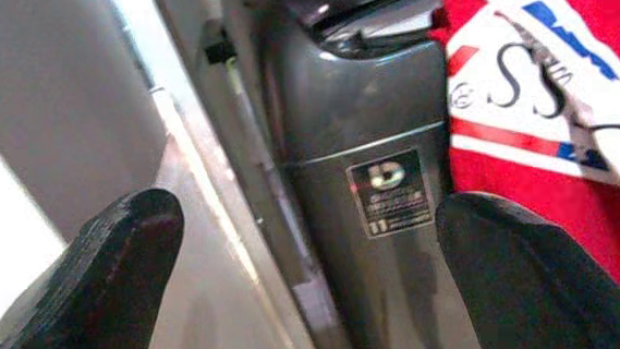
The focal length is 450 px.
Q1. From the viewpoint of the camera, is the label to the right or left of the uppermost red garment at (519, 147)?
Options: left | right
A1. left

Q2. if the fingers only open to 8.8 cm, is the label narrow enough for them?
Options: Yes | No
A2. Yes

